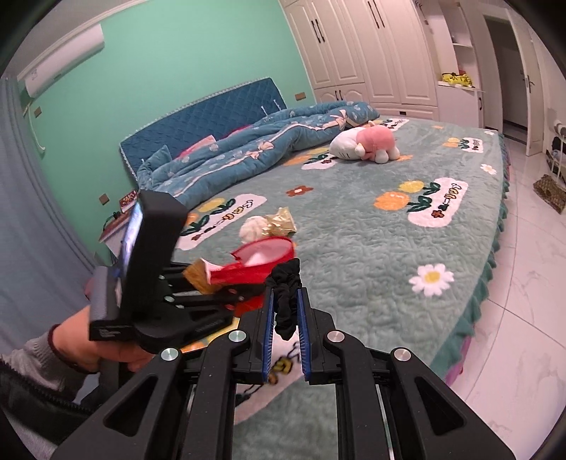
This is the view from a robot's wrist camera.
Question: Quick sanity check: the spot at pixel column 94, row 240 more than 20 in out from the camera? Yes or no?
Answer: yes

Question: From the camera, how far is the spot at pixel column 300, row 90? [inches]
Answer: approximately 88.6 in

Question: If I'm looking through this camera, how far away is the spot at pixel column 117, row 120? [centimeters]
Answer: approximately 131.8 cm

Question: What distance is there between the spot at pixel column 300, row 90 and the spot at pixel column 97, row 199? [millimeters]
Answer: approximately 2561 mm

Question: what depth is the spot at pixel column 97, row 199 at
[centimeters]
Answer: approximately 146.8 cm

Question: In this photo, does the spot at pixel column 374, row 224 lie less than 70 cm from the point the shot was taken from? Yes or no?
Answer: yes

